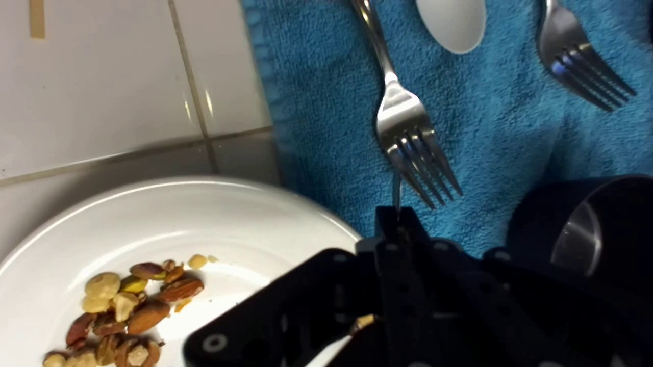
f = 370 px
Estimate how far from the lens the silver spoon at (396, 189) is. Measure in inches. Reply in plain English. The distance from the camera to the silver spoon at (396, 189) is 8.0 inches.
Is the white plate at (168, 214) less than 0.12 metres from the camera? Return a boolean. False
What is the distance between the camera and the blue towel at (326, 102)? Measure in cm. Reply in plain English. In this image, the depth of the blue towel at (326, 102) is roughly 18.8 centimetres.
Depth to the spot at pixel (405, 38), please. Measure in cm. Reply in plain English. The camera is separated from the spot at pixel (405, 38) by 19.2 centimetres.
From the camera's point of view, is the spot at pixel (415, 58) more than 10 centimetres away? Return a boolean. True
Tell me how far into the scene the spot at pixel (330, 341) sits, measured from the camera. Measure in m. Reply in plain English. The z-distance from the camera to the spot at pixel (330, 341) is 0.116 metres.
